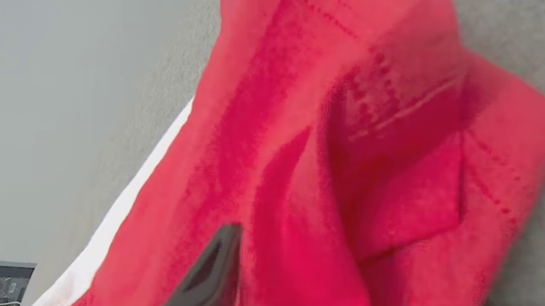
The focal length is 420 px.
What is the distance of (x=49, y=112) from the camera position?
674 millimetres

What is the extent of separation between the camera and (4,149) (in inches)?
28.00

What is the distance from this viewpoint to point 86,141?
0.728 metres

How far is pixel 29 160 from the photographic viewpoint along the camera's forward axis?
739 millimetres

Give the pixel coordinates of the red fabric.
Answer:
(331, 156)

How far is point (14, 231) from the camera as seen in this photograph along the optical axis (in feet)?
2.855

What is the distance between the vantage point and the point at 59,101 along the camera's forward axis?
66.3 centimetres

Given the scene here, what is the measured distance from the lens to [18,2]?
0.552 meters
